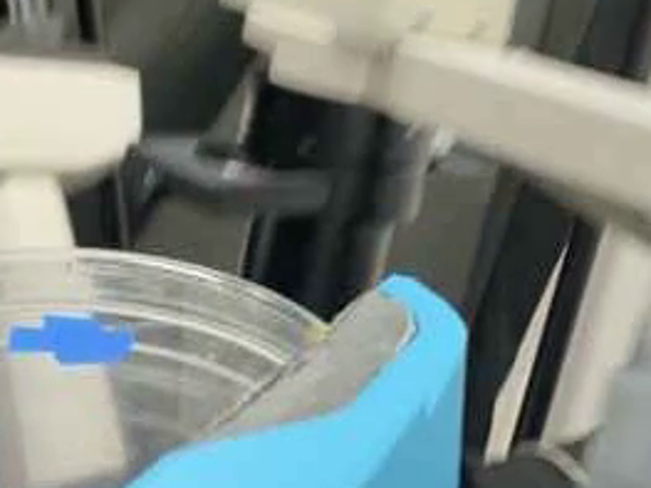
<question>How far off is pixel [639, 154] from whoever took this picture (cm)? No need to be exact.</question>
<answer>23cm</answer>
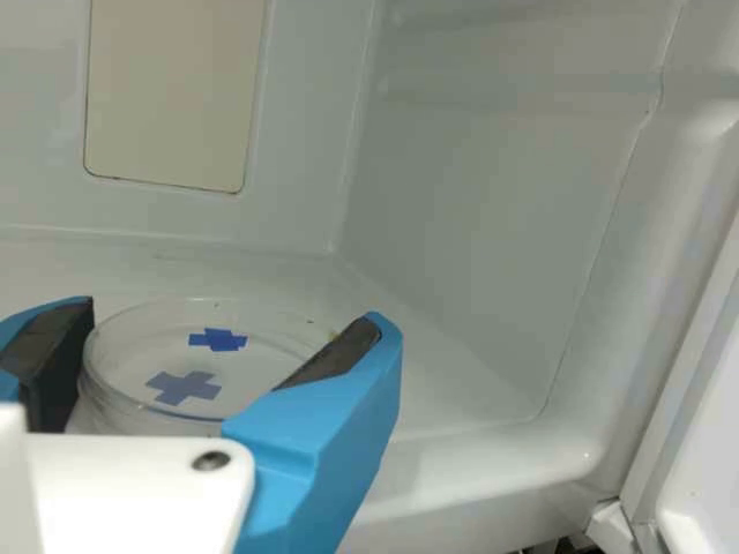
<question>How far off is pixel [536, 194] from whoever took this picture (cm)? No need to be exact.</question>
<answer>24cm</answer>
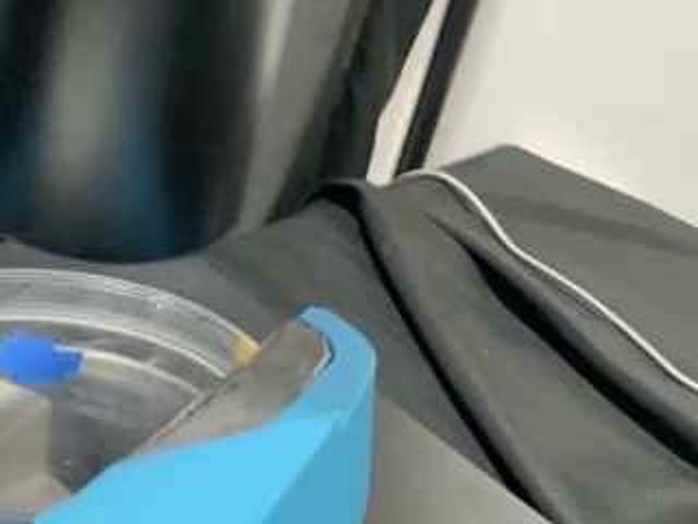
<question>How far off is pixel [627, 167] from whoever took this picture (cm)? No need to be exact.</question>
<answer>88cm</answer>
